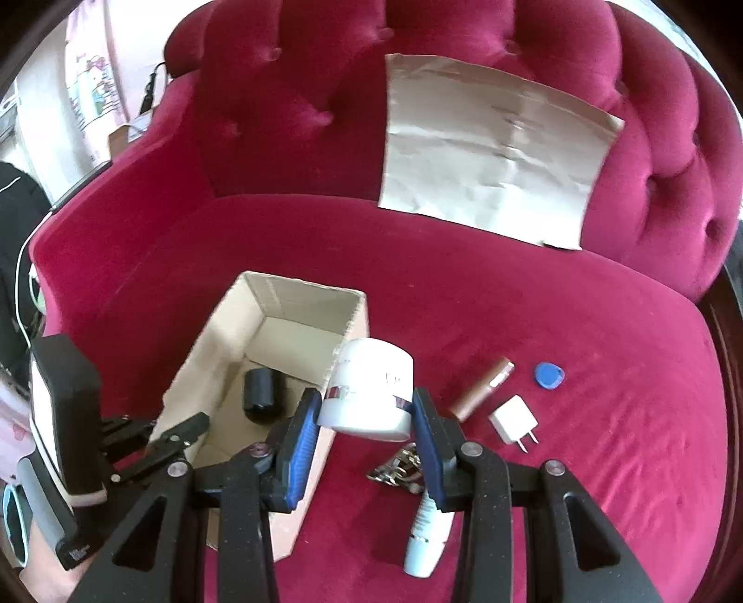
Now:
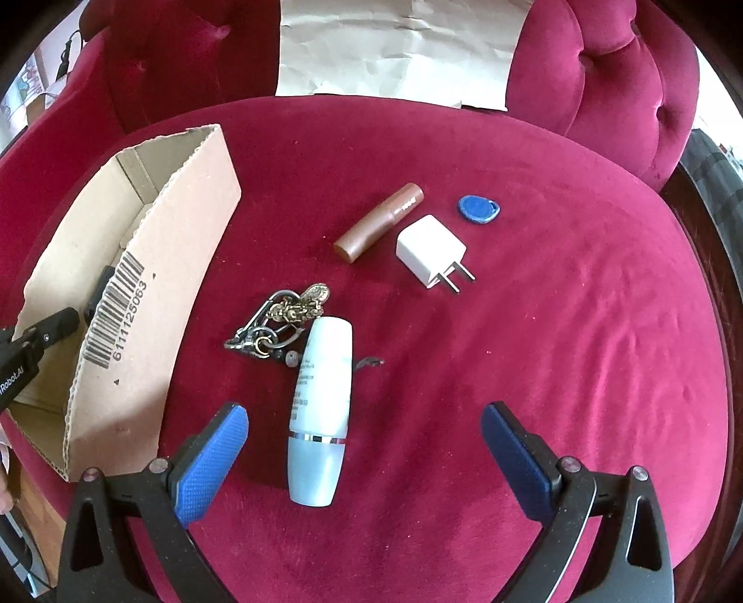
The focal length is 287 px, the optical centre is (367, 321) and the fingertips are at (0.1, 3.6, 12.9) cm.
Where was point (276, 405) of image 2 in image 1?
[399, 514]
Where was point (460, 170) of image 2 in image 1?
[539, 331]
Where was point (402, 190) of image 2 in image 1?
[499, 366]
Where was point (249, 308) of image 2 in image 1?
[383, 448]
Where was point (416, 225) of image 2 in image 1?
[506, 404]
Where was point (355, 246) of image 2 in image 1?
[464, 412]
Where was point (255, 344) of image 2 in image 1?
[390, 477]
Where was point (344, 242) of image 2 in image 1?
[455, 409]
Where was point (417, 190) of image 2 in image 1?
[509, 364]
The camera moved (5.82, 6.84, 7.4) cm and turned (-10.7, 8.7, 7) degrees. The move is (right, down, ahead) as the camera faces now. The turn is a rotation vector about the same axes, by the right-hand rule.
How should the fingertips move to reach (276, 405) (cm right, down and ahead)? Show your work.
Same point in image 1: (399, 514)
Lens distortion: too large to triangulate
Estimated depth ≈ 13.9 cm
Right of the camera ≈ -4.7 cm
Down from the camera ≈ 4.3 cm
From the fingertips = (right, down, depth) - fingertips = (-4.7, 4.3, 13.9) - (0.1, 3.6, 12.9) = (-4.8, 0.7, 1.0) cm
Would closing now pinch that exact spot? maybe
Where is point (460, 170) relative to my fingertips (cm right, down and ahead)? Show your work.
Same point in image 1: (539, 331)
Lens distortion: too large to triangulate
Estimated depth ≈ 21.1 cm
Right of the camera ≈ 8.0 cm
Down from the camera ≈ -13.0 cm
From the fingertips = (right, down, depth) - fingertips = (8.0, -13.0, 21.1) - (0.1, 3.6, 12.9) = (7.9, -16.6, 8.2) cm
Would closing now pinch that exact spot? no
